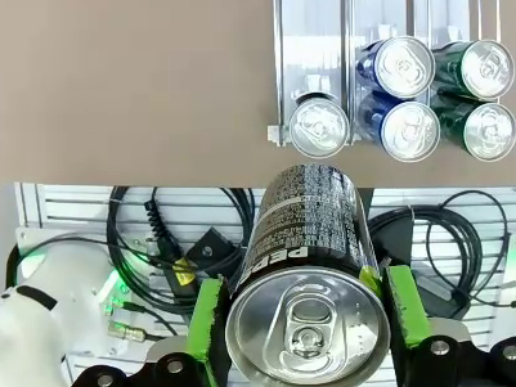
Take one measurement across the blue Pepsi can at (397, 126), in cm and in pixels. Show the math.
Physical size ~ 4.5 cm
Opposite edges: (391, 155), (404, 102)
Size in the image = sqrt((404 - 391)**2 + (155 - 102)**2) = 55 px
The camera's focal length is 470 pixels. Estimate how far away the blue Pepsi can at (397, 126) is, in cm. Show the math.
Distance = focal length * physical size / size in the image = 470 * 4.5 / 55 = 38.5 cm
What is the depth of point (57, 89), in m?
0.525
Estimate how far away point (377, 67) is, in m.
0.369
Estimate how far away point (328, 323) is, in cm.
13.5
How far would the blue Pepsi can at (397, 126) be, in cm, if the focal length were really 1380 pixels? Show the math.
Distance = focal length * physical size / size in the image = 1380 * 4.5 / 55 = 112.9 cm
